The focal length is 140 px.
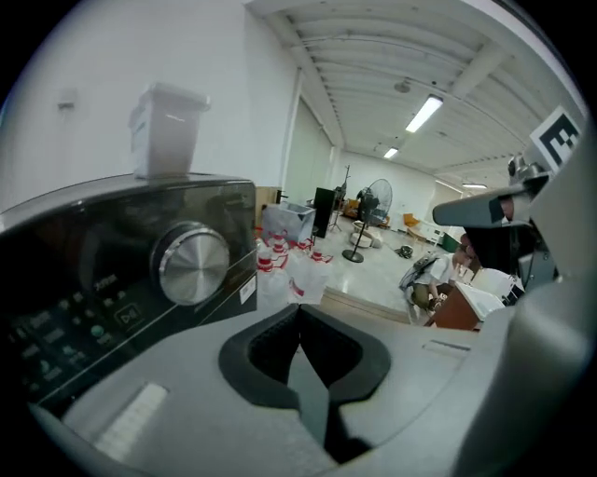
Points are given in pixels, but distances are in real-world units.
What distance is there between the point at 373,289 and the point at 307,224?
1.250 m

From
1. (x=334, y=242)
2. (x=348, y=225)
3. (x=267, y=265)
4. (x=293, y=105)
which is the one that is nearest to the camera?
(x=267, y=265)

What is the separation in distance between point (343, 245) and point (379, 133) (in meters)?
3.016

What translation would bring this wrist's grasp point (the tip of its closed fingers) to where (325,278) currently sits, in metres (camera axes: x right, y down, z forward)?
(0.170, 0.219, 0.805)

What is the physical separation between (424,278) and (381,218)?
1.118 m

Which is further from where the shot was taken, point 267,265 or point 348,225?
point 348,225

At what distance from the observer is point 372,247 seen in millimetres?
3074

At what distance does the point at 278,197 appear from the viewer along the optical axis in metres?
1.714

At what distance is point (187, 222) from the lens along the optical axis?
96mm

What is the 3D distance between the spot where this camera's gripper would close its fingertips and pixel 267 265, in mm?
509

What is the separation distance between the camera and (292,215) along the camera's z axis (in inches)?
56.66

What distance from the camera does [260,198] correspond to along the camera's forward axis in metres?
1.470

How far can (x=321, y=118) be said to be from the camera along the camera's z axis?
2475 millimetres

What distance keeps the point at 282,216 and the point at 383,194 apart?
5.328 feet

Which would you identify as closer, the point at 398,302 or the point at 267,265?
the point at 267,265

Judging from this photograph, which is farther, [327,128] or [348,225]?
[348,225]

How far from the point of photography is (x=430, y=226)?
4207mm

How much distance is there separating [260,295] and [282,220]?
102.6 cm

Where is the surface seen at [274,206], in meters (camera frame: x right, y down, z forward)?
(-0.265, -0.347, 1.551)

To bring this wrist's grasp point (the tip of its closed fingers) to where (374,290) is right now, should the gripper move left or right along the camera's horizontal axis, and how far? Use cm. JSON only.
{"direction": "right", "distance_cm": 100.8}

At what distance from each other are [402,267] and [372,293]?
1.275 m

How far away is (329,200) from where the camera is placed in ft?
8.895

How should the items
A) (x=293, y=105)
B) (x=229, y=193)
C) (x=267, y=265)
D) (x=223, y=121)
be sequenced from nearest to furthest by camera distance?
(x=229, y=193)
(x=267, y=265)
(x=223, y=121)
(x=293, y=105)

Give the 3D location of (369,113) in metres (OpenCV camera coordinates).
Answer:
(1.432, -2.498, 2.120)

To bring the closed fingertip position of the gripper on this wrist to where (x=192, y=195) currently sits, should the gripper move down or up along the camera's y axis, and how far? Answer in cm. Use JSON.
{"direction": "up", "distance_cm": 8.7}

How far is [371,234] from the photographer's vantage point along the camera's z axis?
308.9 cm

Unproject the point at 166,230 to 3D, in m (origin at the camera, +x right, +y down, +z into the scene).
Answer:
(-0.095, -0.005, 0.080)
